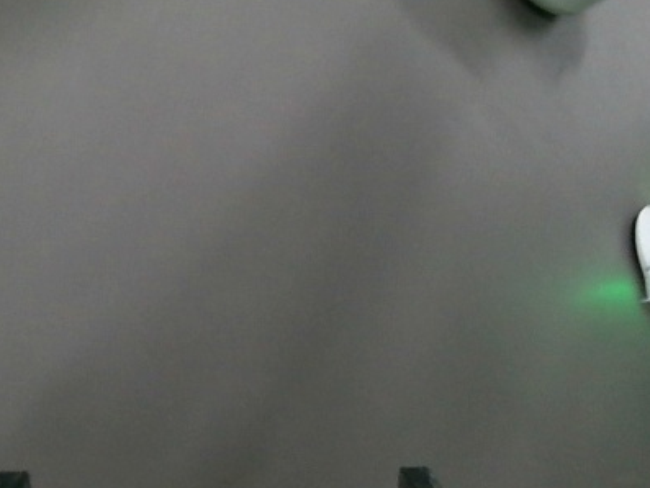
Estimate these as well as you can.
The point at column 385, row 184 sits 0.629 metres from the camera.
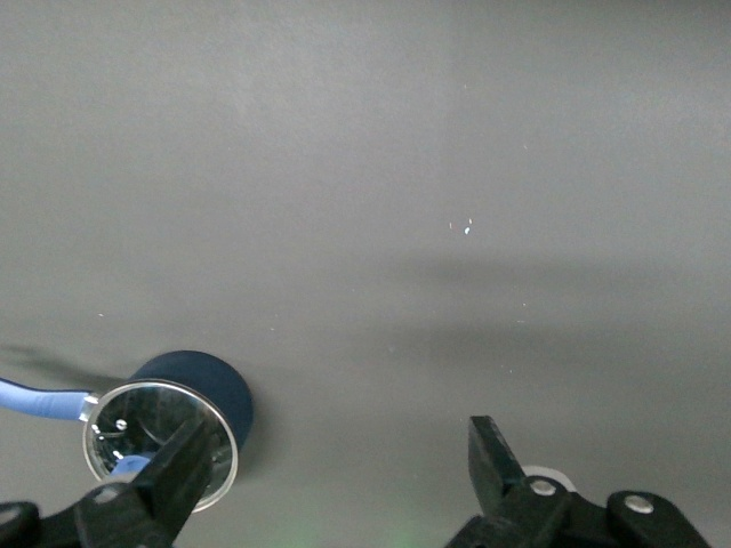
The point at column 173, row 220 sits 0.499 metres from the camera.
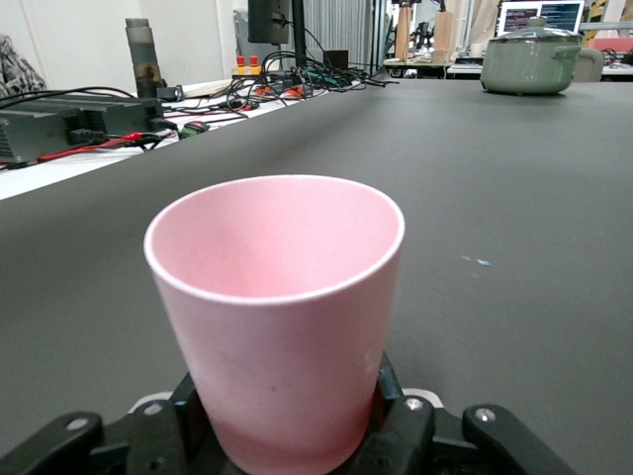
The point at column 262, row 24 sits 1.181 metres from the camera.
